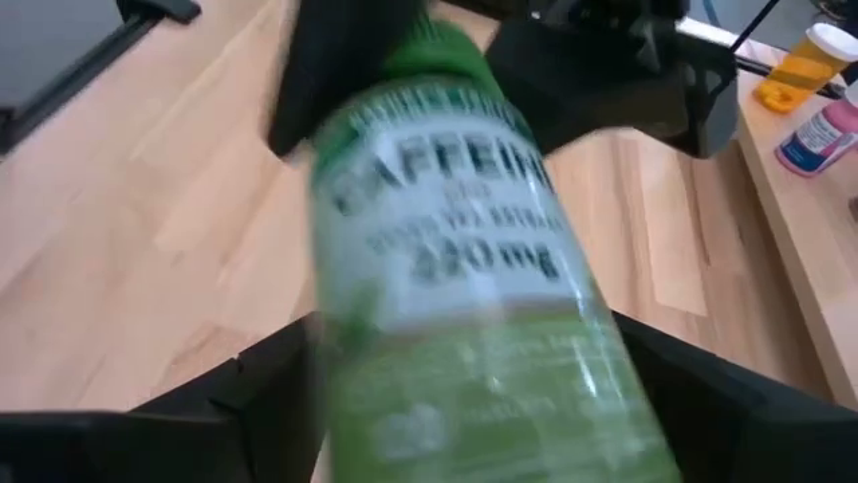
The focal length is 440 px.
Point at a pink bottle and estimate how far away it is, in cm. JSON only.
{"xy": [821, 141], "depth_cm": 33.0}
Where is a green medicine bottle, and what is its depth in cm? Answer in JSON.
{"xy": [480, 364], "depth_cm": 5.1}
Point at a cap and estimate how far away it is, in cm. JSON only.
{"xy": [835, 42], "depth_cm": 36.1}
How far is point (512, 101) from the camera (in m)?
0.115
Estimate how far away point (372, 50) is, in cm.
7.8
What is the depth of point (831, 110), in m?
0.322
